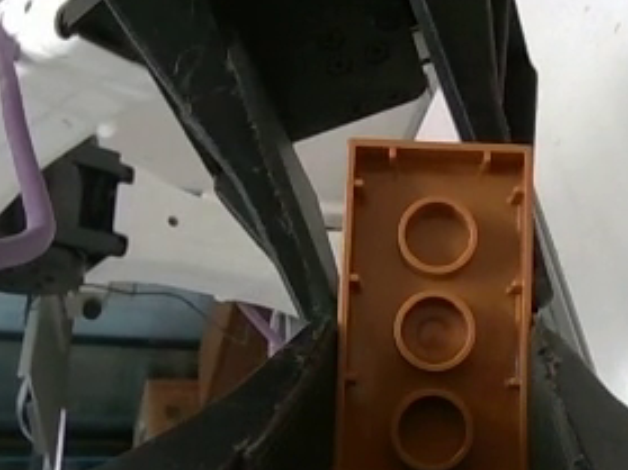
1. Give me the direct distance from the surface at (x=431, y=399) to the surface at (x=3, y=439).
approximately 196.7 in
2. What's the straight distance from the surface at (x=86, y=392) over to the surface at (x=86, y=208)?
approximately 172.3 in
3. Is the surface at (x=86, y=392) nearer the camera than the surface at (x=437, y=367), or is it the reverse?
the surface at (x=437, y=367)
4. Quick one: the surface at (x=127, y=336) or the surface at (x=95, y=241), which is farther out from the camera?
the surface at (x=127, y=336)
5. Work out how far the surface at (x=431, y=399) is from the camera's viewpoint.
approximately 5.5 in
6. Give me the depth of the surface at (x=3, y=439).
approximately 188.1 in
7. How far is the surface at (x=127, y=336) located from the surface at (x=437, y=367)?
approximately 185.5 in
